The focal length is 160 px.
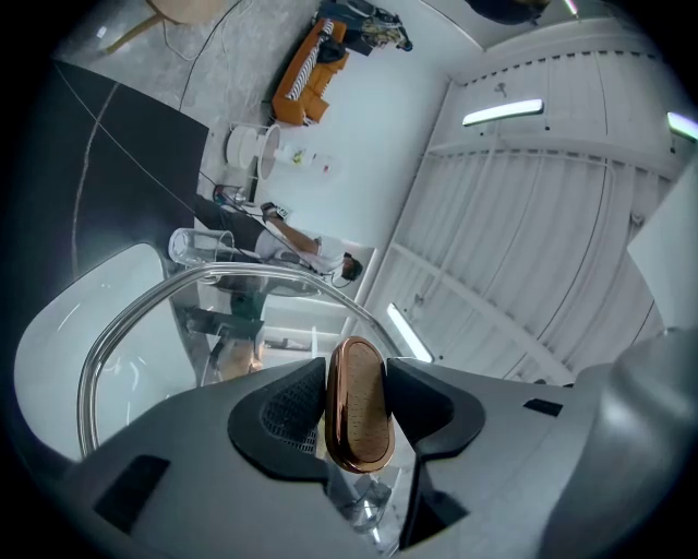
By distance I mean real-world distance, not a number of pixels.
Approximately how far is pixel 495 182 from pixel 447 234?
37.56 inches

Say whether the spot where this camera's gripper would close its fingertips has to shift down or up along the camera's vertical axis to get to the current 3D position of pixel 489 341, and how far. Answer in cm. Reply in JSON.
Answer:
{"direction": "down", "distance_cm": 61.3}

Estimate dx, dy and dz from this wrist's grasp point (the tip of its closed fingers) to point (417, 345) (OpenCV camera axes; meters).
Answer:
(0.792, 0.805, 1.842)

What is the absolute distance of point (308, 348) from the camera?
4322 mm

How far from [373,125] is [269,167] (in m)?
1.94

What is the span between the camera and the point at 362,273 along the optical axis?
3.61 m

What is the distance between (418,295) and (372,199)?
6.195 ft

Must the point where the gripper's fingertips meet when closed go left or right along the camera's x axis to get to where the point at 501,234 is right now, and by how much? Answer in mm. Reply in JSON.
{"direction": "right", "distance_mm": 1626}

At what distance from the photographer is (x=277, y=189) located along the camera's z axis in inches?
91.65

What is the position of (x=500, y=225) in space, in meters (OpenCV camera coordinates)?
(1.647, -0.594, 1.474)

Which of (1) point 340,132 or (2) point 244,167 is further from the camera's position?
(1) point 340,132

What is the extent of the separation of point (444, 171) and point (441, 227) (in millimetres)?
1050

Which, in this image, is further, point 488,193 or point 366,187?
point 366,187

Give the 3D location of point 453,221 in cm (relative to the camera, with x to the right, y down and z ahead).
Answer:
(143.1, -82.3, 213.0)

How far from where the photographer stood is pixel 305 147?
214.7cm

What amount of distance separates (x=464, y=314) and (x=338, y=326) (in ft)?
10.38

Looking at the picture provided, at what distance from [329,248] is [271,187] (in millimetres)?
1481

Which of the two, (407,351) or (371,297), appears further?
(371,297)

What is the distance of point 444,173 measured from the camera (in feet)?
7.68

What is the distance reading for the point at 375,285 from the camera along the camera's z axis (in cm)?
353.9

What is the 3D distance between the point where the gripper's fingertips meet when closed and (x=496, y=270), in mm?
2065

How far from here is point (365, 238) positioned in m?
3.19

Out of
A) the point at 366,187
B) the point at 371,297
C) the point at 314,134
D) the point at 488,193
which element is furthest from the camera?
the point at 371,297

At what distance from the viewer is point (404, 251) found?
2.81m

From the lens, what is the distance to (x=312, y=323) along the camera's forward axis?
4004mm

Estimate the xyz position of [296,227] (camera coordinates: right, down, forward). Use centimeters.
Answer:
(-99.8, -86.9, 271.4)

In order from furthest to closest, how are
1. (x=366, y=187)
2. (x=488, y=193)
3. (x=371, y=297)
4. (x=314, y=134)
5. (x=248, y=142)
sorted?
(x=371, y=297)
(x=366, y=187)
(x=314, y=134)
(x=488, y=193)
(x=248, y=142)
